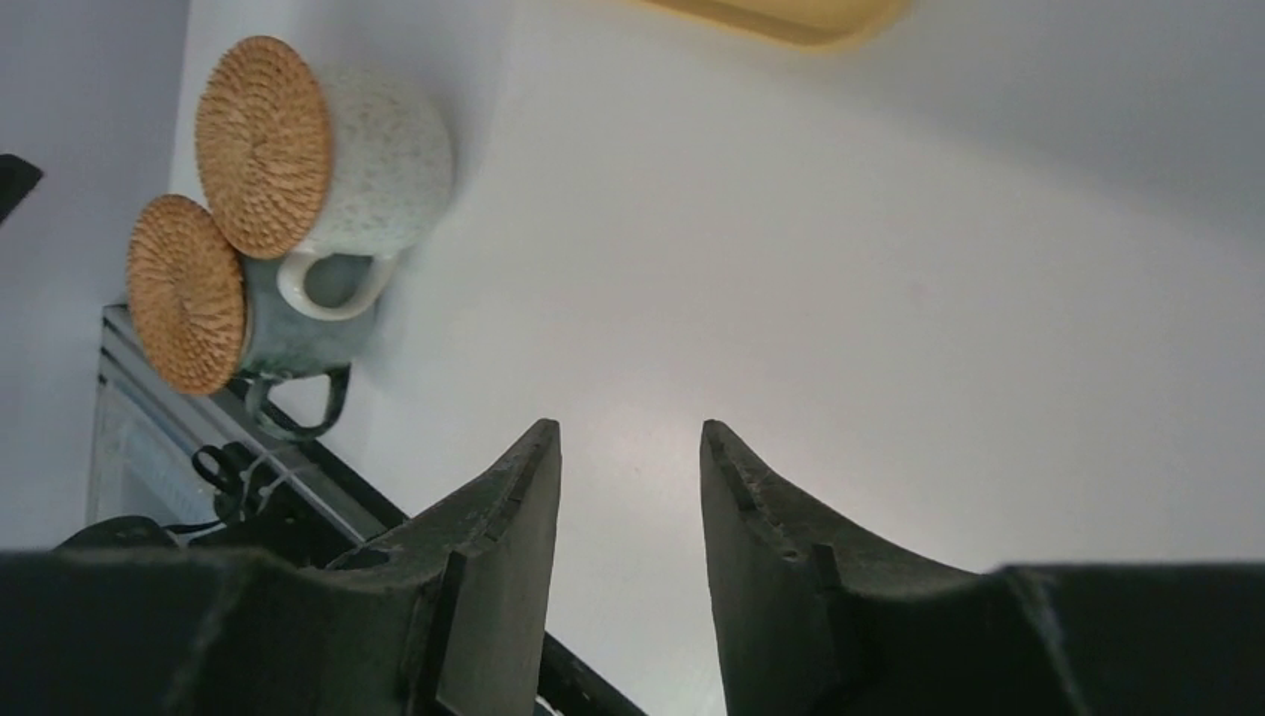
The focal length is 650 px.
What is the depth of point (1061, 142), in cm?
22.1
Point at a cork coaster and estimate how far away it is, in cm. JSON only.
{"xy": [187, 299], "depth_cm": 33.8}
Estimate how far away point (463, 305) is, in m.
0.368
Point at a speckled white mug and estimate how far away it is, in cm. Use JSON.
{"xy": [384, 208], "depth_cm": 31.0}
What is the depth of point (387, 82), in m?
0.309
